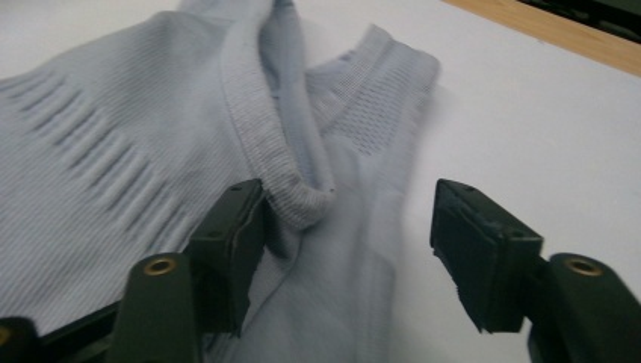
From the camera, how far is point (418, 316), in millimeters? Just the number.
132

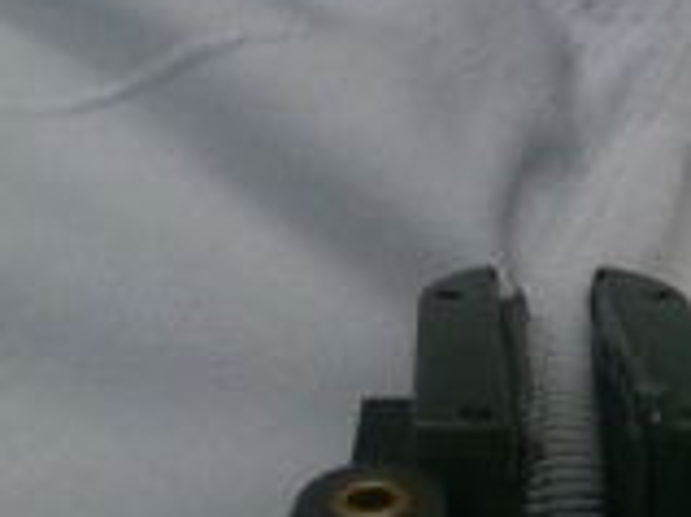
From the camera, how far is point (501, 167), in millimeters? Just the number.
163

